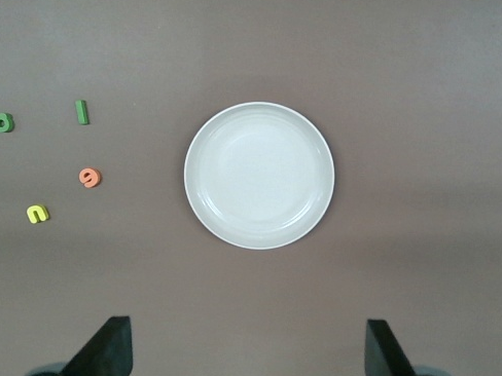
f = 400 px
Question: how far in front of the tool tip is the beige plate @ (203, 202), along the approach
Answer: Counting only the direction the gripper points, the beige plate @ (203, 202) is ahead of the jaw tips by 382 mm.

Question: Left or right of the claw is the beige plate @ (203, 202)?
Answer: Measured against the claw, the beige plate @ (203, 202) lies left.

